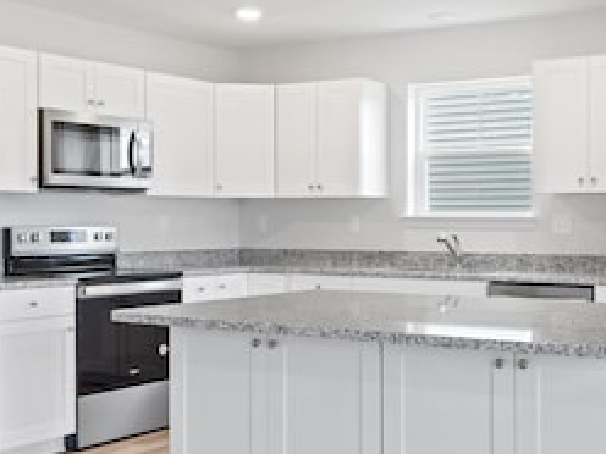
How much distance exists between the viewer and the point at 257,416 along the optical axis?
3.22m

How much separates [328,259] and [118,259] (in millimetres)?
1410

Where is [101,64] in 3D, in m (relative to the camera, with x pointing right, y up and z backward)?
(-1.13, 0.92, -5.57)

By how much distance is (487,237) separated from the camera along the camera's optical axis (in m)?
5.93

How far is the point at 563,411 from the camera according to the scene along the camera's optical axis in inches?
101

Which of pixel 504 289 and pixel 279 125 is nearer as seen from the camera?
pixel 504 289

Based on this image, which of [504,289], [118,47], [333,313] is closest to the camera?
[333,313]

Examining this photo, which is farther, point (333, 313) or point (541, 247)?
point (541, 247)

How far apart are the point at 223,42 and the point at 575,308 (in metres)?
4.11

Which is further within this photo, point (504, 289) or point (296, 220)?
point (296, 220)

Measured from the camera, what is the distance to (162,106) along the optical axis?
19.5 feet

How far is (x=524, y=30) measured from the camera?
572 cm

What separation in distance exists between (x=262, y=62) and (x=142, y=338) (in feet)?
8.06

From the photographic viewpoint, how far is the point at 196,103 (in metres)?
6.16

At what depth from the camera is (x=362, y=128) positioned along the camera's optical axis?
6041 mm

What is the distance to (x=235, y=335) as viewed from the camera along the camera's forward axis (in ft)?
10.7

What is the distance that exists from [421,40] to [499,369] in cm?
385

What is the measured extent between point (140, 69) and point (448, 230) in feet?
7.16

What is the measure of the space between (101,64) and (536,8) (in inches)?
98.7

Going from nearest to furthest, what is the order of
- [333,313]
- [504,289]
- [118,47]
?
[333,313] → [504,289] → [118,47]

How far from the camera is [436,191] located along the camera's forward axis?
245 inches

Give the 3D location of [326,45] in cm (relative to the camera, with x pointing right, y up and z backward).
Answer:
(17, 126, -660)

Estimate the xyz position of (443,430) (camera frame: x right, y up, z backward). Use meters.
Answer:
(0.42, -0.61, -2.78)
